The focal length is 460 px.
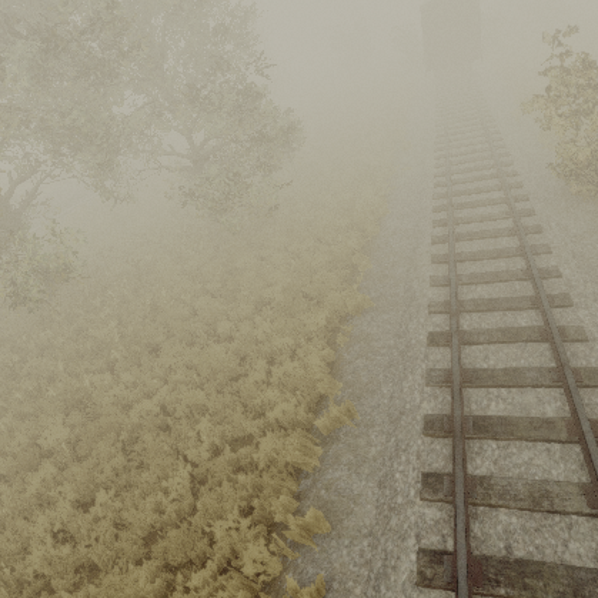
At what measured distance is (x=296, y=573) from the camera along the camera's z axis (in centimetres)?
559

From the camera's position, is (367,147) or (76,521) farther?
(367,147)

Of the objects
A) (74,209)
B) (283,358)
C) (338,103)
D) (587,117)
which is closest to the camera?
(283,358)

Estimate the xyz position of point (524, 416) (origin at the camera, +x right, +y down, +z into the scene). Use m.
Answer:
(3.18, 1.66, 6.55)

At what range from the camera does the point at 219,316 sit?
12.2m

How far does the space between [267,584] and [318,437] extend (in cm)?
228

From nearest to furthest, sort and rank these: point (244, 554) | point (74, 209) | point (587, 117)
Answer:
point (244, 554) → point (587, 117) → point (74, 209)

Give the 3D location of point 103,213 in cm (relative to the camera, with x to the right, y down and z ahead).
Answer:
(-1054, -460, 2430)

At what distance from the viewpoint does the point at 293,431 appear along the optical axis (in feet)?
26.6

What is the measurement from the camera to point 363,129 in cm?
2670

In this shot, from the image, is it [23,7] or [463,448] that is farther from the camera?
[23,7]

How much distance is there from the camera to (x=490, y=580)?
15.8 ft

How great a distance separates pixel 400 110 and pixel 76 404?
24.6 meters

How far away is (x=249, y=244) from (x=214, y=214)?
161 cm

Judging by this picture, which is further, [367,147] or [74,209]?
[74,209]

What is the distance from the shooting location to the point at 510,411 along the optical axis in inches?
262

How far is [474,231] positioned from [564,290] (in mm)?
3241

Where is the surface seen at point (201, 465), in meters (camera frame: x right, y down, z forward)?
(-1.67, 2.87, 7.79)

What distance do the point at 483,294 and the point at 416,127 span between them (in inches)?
650

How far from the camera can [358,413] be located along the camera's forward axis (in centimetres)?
753
